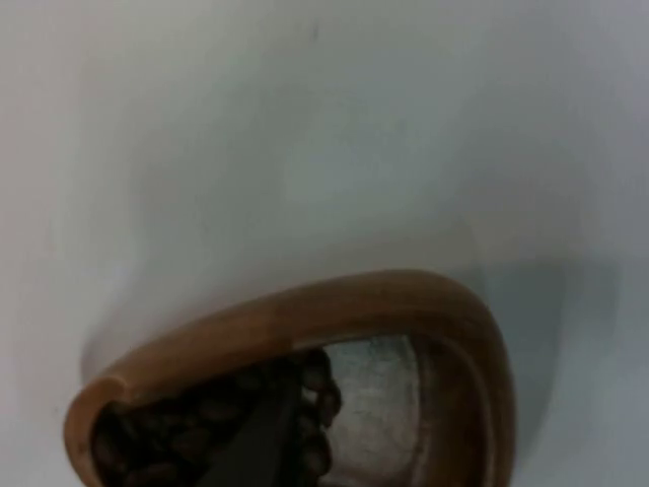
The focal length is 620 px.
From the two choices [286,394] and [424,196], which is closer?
[286,394]

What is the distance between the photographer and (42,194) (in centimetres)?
13.4

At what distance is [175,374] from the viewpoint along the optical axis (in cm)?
12.5

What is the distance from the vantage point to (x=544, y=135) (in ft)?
0.43

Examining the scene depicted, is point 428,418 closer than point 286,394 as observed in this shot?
No

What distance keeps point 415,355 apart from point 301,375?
2.7cm

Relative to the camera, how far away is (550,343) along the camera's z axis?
14.4 centimetres

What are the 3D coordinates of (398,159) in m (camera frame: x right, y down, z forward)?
(0.016, -0.022, 0.133)

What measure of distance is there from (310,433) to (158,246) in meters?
0.06

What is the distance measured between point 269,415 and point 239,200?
0.05 metres

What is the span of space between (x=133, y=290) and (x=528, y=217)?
0.09 meters

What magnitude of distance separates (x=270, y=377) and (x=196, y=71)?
0.07 meters

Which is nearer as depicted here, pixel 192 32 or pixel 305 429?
pixel 192 32

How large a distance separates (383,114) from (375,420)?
72mm

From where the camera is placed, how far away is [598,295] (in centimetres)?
14.1

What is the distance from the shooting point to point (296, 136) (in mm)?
132

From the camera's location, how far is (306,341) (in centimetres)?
12.1

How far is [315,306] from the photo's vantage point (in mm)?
122

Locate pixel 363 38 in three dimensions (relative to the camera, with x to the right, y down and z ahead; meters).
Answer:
(0.008, -0.046, 0.127)

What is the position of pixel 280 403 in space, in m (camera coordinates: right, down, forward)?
(-0.008, 0.025, 0.108)

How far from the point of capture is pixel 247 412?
13.8 cm
